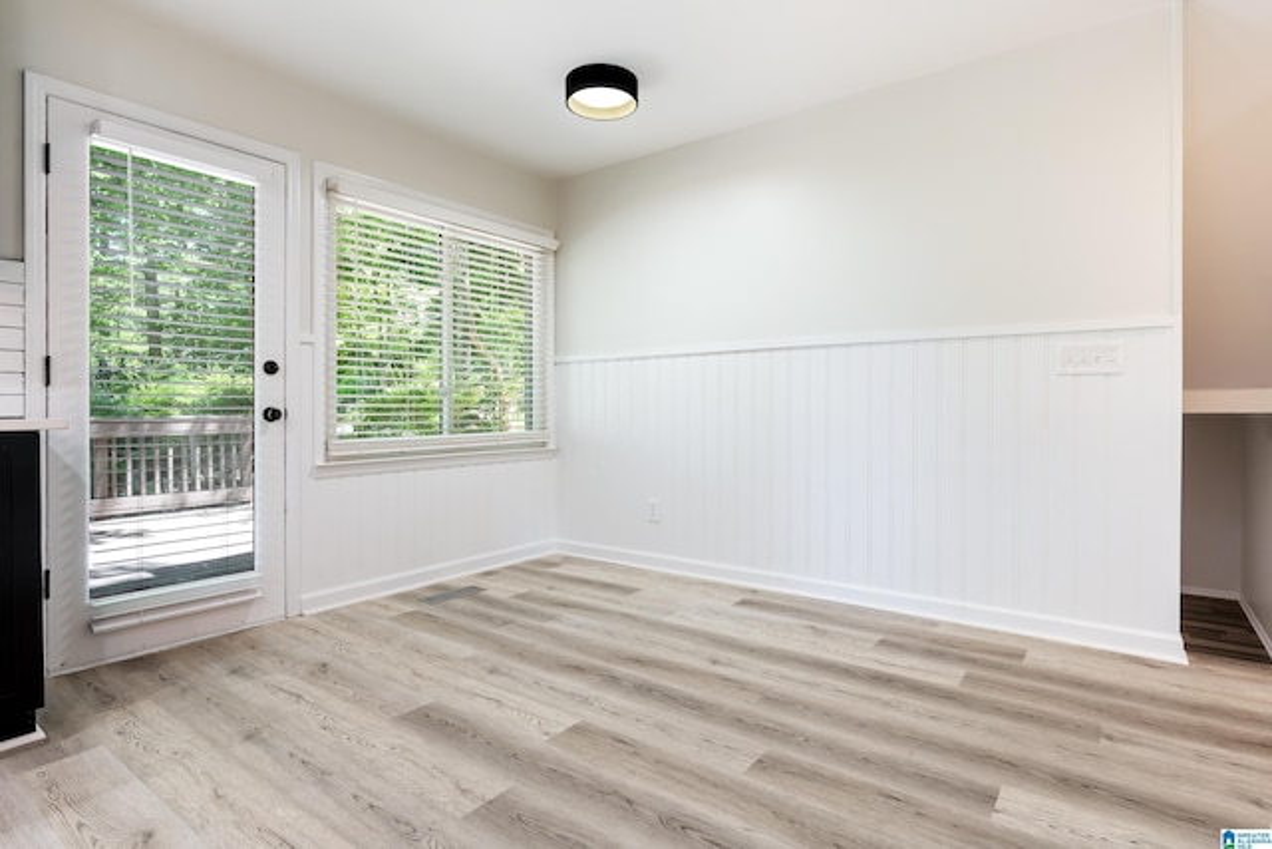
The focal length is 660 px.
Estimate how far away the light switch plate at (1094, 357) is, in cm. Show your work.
Opposite edges: (1057, 360), (1124, 358)
True size ≈ 27.3 cm
Size in the image = √((1124 - 1057)² + (360 - 358)²) = 67 px
Distance = focal length × true size / size in the image = 660 × 27.3 / 67 = 268.9 cm
